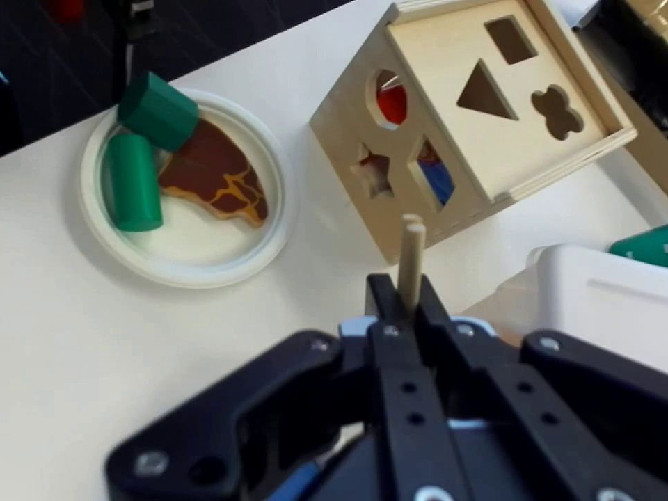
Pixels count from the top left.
camera range to the white plate at <195, 239>: 0.363 metres
camera range to point <268, 165>: 0.398 metres
camera range to point <175, 477>: 0.081 metres
camera range to point <126, 117>: 0.330 metres
camera range to point <511, 213>: 0.519 metres
camera range to point <333, 26>: 0.486 metres
point <558, 428> vs point <178, 355> nearer: point <558, 428>
distance point <178, 355> to point <558, 428>: 0.283 metres
